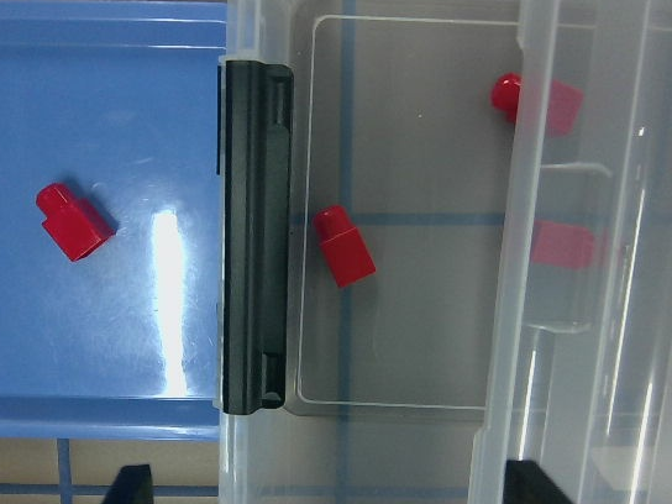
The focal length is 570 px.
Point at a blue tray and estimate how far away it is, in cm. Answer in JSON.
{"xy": [85, 94], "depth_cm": 44.1}
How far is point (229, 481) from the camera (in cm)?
31.2
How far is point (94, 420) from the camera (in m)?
0.464
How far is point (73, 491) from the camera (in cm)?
49.8
